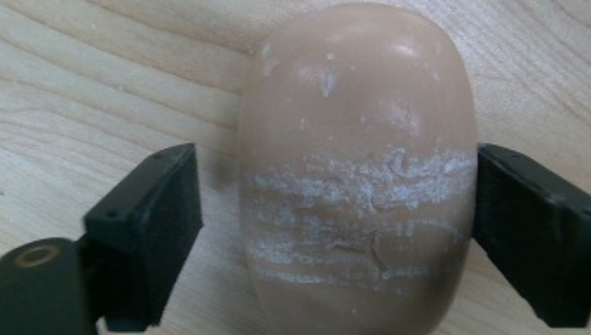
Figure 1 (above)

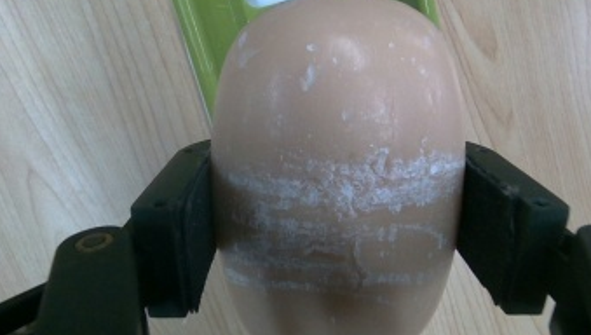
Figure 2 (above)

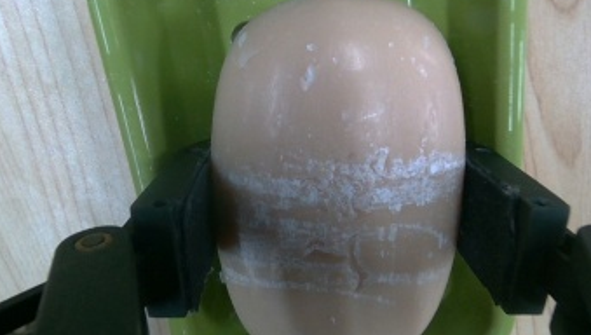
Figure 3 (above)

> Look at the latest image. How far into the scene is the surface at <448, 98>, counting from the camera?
7.1 cm.
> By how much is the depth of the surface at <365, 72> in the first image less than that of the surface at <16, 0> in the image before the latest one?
9.2 cm.
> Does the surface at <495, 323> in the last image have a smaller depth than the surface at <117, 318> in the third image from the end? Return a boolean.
False
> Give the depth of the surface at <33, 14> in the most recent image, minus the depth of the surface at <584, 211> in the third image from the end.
4.6 cm.
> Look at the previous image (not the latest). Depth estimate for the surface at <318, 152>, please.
6.7 cm.
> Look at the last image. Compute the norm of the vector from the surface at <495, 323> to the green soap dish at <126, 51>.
10.8 cm.
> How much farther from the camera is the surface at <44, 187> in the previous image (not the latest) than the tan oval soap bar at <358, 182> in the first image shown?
10.5 cm.
